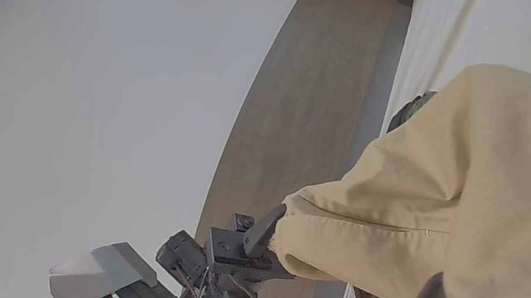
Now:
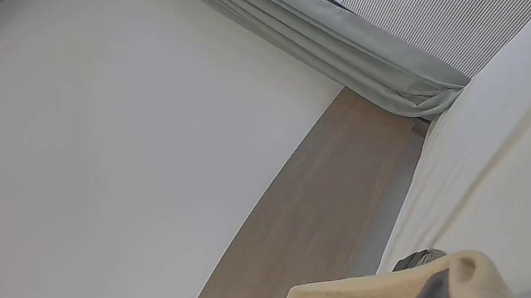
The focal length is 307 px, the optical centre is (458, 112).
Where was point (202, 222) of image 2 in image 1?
[194, 133]
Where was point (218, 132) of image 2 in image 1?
[194, 40]
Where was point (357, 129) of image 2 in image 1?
[338, 6]
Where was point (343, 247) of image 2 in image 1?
[341, 127]
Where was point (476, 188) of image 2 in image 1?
[466, 16]
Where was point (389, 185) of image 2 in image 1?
[380, 57]
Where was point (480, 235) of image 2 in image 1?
[475, 55]
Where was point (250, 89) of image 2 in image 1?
out of view
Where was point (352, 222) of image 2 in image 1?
[346, 100]
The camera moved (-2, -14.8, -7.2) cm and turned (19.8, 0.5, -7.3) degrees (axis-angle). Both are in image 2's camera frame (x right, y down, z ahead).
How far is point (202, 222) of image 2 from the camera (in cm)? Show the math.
Match in image 1: (194, 133)
Lens distortion: too large to triangulate
Depth by eye ≈ 82.5 cm
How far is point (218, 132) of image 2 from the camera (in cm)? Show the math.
Match in image 1: (194, 40)
Lens distortion: too large to triangulate
Depth by eye ≈ 103.7 cm
